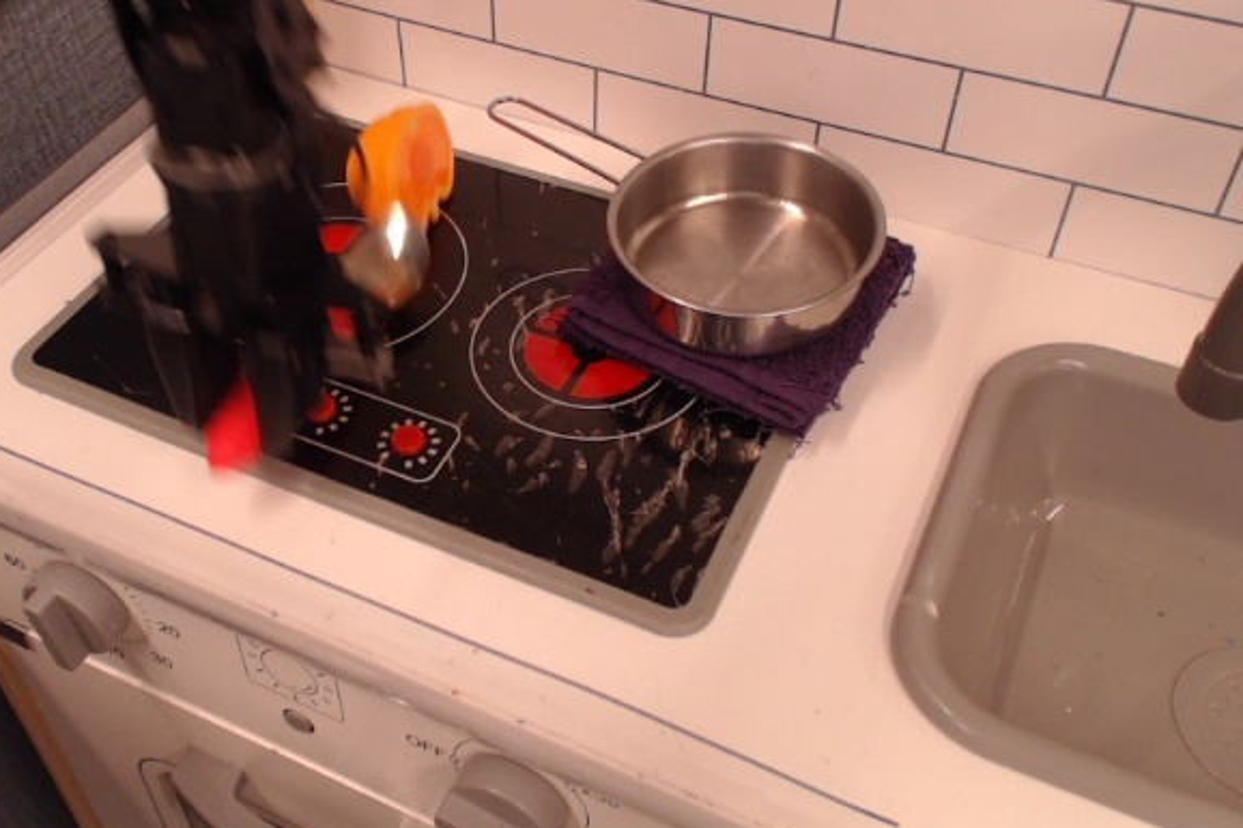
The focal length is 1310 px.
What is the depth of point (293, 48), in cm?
36.2
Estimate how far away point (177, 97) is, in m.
0.356
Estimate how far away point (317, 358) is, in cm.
40.8
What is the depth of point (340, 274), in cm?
40.4
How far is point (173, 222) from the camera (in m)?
0.386
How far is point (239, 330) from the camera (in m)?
0.413
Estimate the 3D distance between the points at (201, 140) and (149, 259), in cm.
5.7
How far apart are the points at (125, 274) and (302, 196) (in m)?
0.068
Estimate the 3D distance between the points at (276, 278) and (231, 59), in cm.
7.7
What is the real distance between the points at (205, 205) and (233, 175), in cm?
2.0
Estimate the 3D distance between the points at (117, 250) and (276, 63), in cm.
9.5
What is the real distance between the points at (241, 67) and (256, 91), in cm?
1.3
